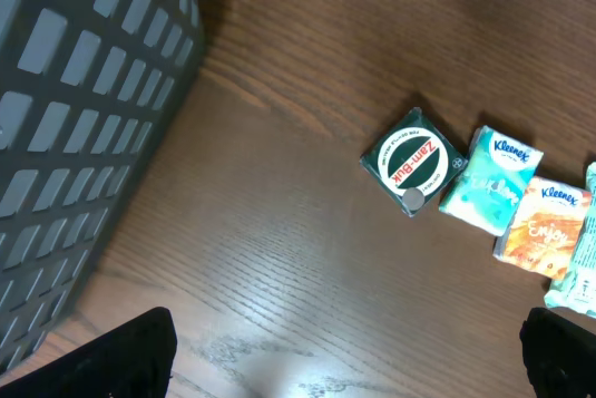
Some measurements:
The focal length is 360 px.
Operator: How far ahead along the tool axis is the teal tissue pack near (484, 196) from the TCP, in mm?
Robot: About 183 mm.
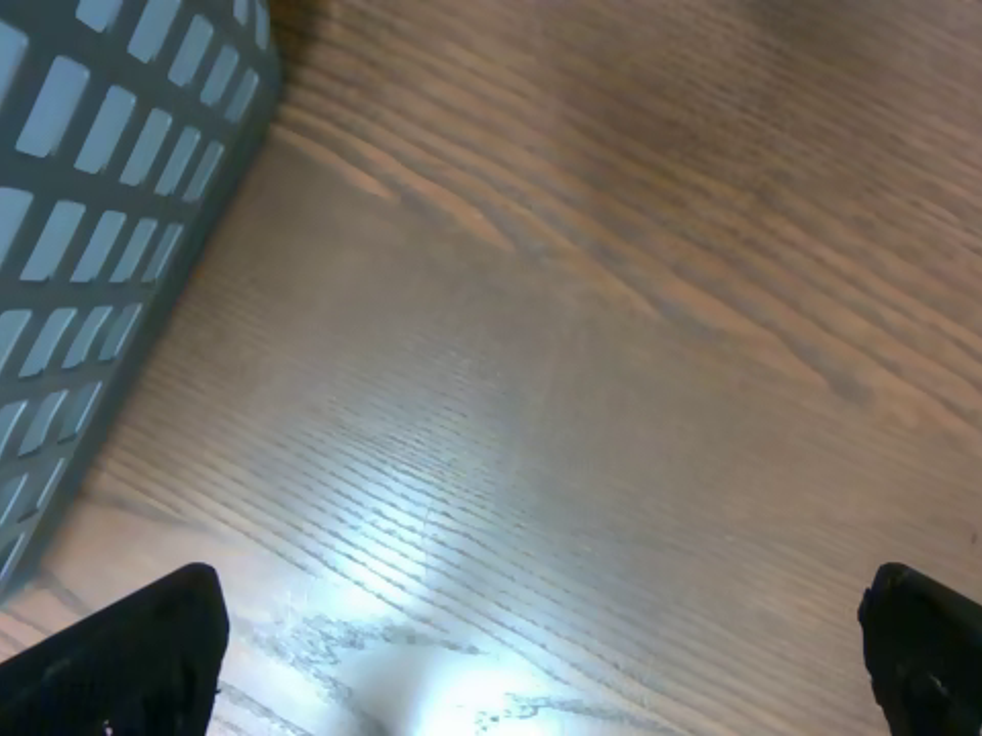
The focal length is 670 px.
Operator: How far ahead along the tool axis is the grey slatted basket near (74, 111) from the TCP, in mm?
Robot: About 118 mm.
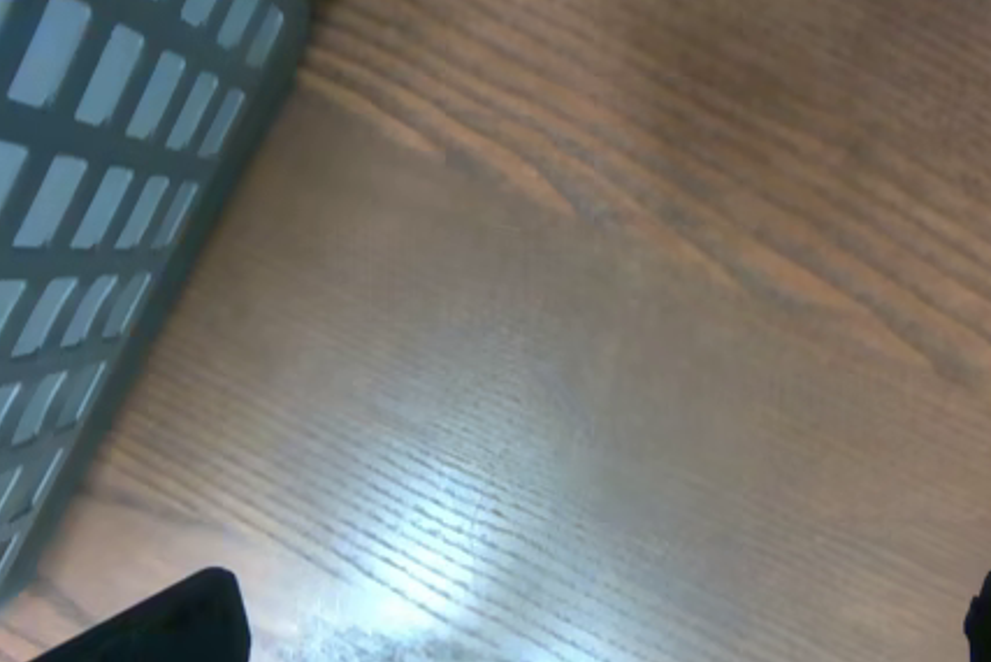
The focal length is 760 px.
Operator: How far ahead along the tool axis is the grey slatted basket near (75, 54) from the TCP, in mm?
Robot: About 118 mm.
